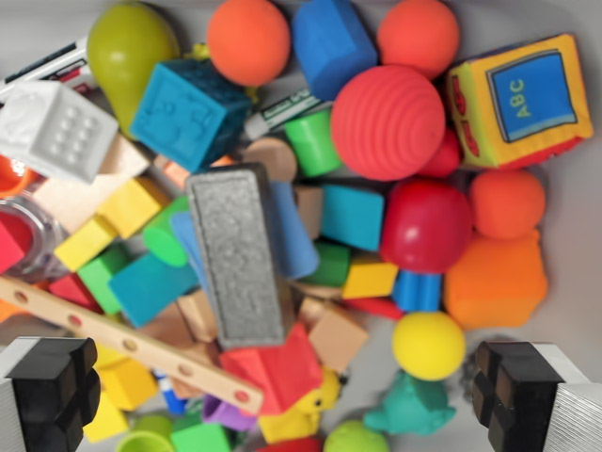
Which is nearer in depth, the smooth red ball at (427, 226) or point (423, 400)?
The smooth red ball at (427, 226), I think.
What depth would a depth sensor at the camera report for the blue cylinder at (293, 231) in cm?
Depth: 33.9 cm.
